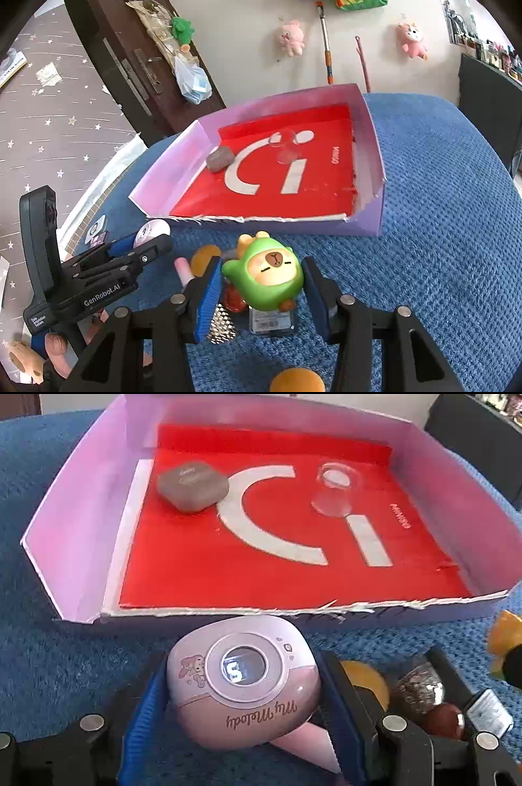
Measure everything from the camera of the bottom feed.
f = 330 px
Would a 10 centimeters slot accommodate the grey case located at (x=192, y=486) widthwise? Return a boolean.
True
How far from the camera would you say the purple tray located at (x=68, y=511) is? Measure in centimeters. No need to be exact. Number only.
17
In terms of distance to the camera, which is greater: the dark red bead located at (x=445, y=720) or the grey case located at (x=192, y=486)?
grey case
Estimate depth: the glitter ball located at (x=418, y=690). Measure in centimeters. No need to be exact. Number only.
14
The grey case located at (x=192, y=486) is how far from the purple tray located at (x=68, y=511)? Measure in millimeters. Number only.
107
